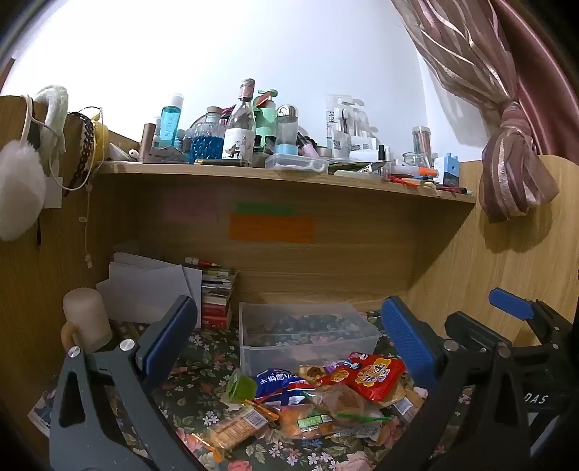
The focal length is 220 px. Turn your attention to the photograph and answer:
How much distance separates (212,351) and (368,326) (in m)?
0.307

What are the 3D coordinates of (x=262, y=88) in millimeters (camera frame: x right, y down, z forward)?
(-72, -381, 486)

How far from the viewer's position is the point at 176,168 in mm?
283

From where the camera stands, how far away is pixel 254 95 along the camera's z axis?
468mm

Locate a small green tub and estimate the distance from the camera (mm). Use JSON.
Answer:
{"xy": [241, 386], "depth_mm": 255}

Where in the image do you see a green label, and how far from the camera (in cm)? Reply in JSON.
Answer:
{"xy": [311, 420], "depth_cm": 18.6}

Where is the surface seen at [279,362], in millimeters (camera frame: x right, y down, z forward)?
(-18, 211, 328)

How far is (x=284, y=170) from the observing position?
300 mm

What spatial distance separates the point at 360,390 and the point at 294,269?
356 millimetres

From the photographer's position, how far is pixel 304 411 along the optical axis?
20.2 cm

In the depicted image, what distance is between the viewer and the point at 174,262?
511mm

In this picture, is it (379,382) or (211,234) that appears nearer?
(379,382)

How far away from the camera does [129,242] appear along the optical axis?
1.451 ft

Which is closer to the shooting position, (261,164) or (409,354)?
(409,354)

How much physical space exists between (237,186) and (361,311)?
472 mm

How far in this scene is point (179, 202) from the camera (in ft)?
1.610

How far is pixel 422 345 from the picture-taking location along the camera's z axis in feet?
0.212

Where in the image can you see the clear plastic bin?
[308, 333]

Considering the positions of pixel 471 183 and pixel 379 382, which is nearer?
pixel 379 382

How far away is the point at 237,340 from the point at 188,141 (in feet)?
1.400
